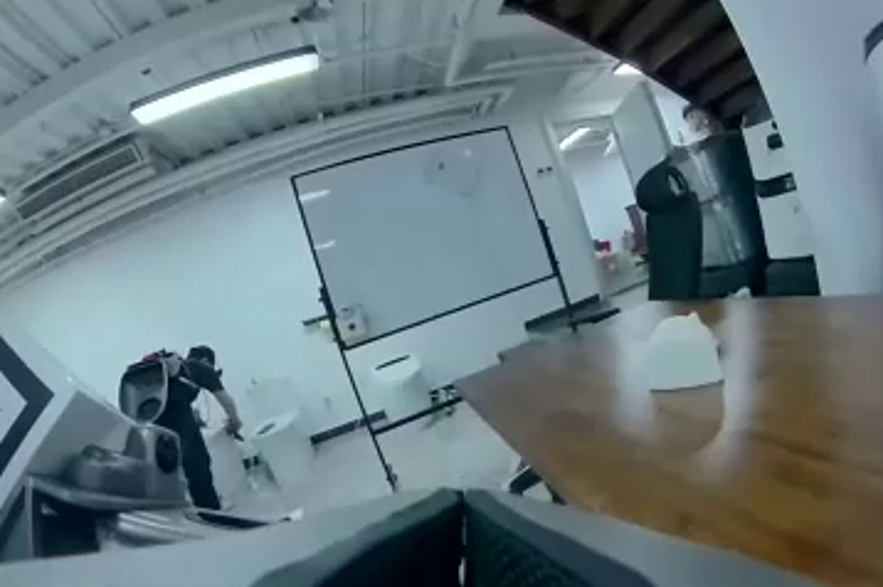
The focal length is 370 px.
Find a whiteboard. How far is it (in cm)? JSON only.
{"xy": [420, 230], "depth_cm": 182.7}
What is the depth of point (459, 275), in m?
1.866
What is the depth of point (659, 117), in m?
3.176
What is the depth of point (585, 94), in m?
3.841
